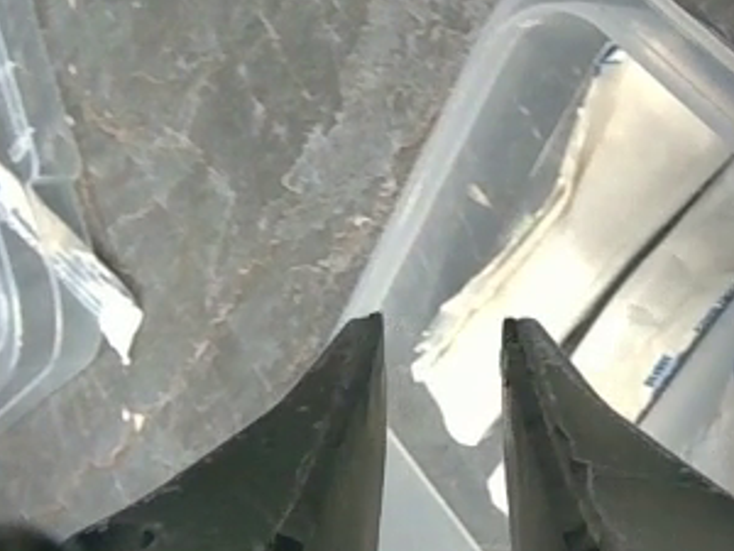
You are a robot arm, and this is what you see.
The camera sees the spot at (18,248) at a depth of 318 mm.
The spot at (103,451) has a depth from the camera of 346 mm.
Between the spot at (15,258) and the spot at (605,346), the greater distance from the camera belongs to the spot at (15,258).
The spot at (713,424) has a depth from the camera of 137 mm.
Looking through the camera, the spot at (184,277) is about 288 mm away.
